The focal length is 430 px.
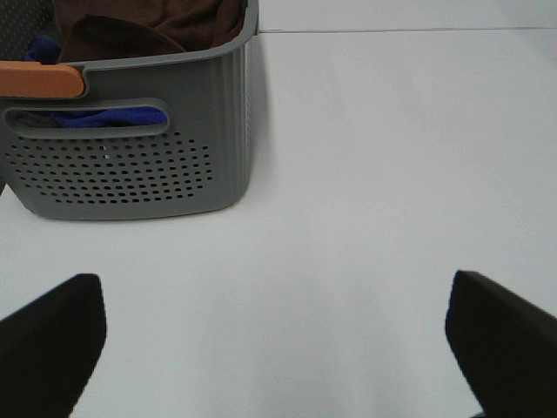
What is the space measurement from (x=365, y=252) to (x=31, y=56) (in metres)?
0.430

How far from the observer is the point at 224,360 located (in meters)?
0.355

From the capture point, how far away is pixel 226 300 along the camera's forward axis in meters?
0.390

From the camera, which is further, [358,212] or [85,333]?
[358,212]

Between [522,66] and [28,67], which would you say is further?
[522,66]

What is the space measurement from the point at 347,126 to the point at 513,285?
0.259m

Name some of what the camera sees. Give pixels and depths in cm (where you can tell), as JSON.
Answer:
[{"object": "orange strip", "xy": [39, 80], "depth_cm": 29.2}, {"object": "blue cloth", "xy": [114, 116]}, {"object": "grey perforated basket", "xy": [175, 166], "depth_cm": 38.6}, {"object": "dark brown towel", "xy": [149, 26]}]

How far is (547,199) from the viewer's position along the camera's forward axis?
0.474 meters

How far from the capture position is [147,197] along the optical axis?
16.24 inches

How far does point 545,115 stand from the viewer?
0.571 m

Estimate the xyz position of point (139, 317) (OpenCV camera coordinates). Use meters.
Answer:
(-0.120, 0.111, 0.378)

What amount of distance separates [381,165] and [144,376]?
331mm

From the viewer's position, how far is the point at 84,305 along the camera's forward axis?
107 millimetres

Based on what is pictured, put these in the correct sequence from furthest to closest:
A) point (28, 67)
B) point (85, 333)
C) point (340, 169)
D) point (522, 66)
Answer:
1. point (522, 66)
2. point (340, 169)
3. point (28, 67)
4. point (85, 333)

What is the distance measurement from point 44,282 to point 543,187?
527 millimetres

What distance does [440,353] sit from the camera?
14.16 inches

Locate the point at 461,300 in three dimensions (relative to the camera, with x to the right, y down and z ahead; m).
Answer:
(0.049, 0.029, 0.114)

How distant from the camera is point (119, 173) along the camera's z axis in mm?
383
